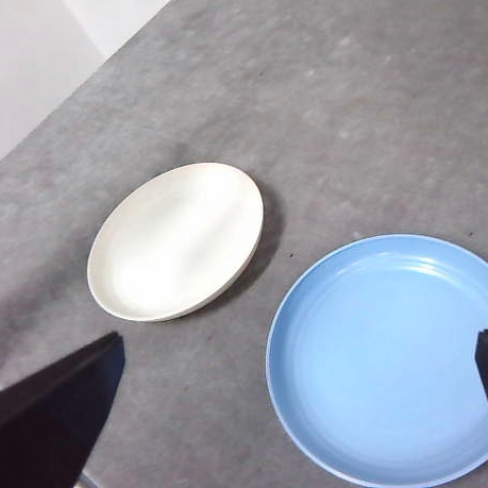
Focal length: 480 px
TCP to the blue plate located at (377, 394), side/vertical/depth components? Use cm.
right by 5.8 / down by 17.4 / forward by 18.9
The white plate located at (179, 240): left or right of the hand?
left
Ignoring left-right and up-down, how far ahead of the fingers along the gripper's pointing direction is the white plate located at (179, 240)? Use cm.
38.1
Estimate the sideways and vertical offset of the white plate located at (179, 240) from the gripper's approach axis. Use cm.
left by 13.2 / down by 12.7
